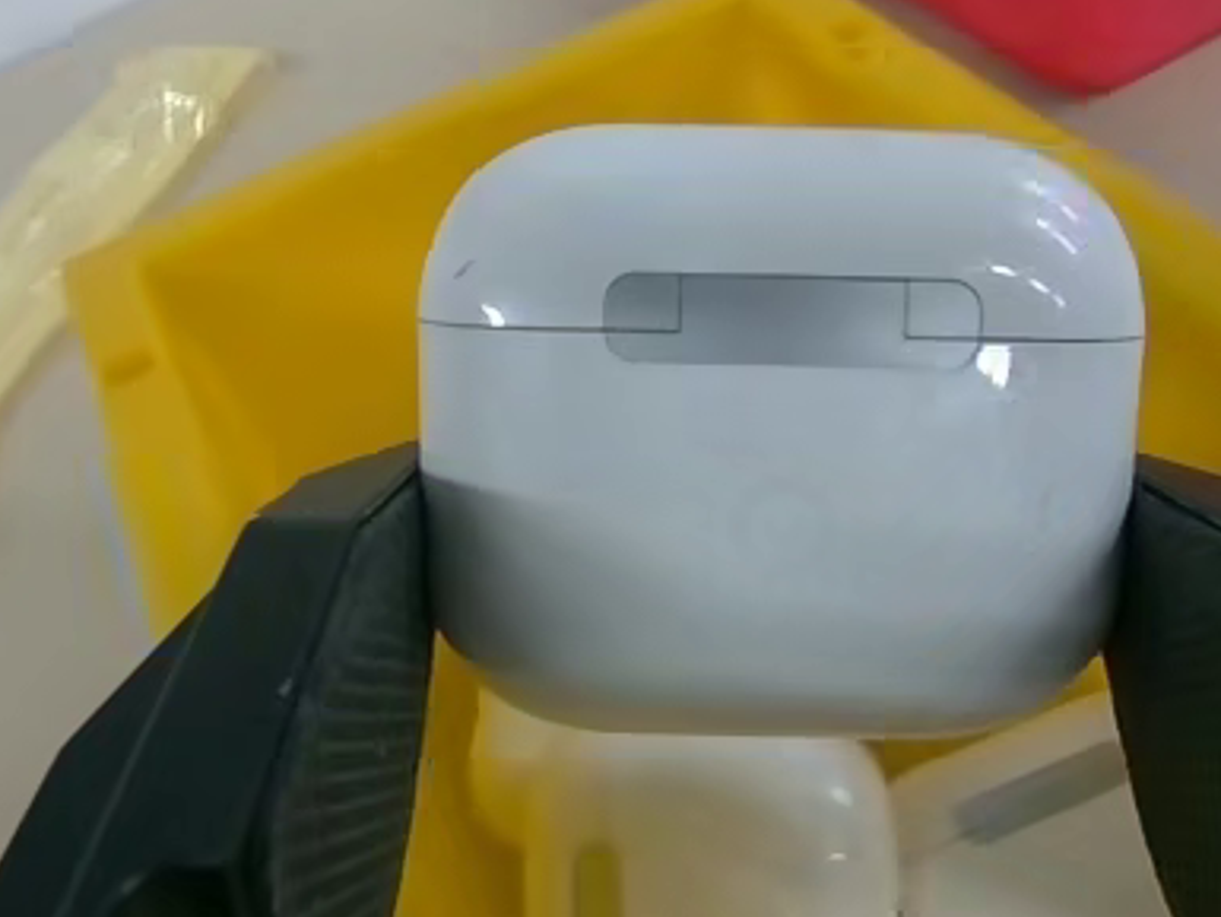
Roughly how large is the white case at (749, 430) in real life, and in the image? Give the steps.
Physical size ≈ 5.1 cm
Edges: (421, 425), (1137, 438)
Size in the image = √((1137 - 421)² + (438 - 425)²) = 716 px
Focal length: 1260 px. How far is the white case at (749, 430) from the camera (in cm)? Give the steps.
Distance = focal length × physical size / size in the image = 1260 × 5.1 / 716 = 9.0 cm
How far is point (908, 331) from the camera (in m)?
0.085
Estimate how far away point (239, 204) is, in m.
0.201
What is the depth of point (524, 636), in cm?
8.9
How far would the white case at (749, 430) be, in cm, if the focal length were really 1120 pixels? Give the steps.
Distance = focal length × physical size / size in the image = 1120 × 5.1 / 716 = 8.0 cm
